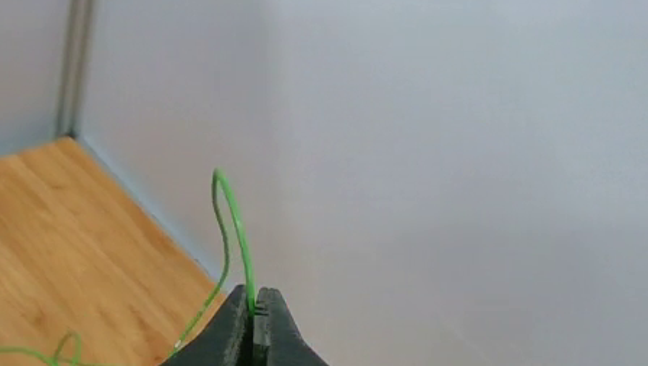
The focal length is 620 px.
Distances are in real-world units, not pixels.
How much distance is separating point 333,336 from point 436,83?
36.8cm

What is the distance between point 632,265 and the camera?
572 mm

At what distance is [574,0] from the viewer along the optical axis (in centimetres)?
54.3

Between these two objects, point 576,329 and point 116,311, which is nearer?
point 576,329

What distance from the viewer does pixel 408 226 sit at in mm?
704

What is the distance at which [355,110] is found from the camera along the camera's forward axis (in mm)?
704

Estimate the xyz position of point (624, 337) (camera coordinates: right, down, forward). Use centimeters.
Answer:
(28.1, 14.6, 59.3)

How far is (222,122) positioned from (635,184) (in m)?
0.501

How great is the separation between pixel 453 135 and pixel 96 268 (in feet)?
1.743

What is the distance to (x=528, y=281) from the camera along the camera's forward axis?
0.634 m

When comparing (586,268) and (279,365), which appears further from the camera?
(586,268)

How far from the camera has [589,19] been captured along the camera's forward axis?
54.1 centimetres

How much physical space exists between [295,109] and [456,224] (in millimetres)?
235

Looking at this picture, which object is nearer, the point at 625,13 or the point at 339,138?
the point at 625,13

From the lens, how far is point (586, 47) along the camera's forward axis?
547 millimetres

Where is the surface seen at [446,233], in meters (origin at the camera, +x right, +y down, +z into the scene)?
(0.130, 0.055, 0.677)

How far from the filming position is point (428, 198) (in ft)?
2.222
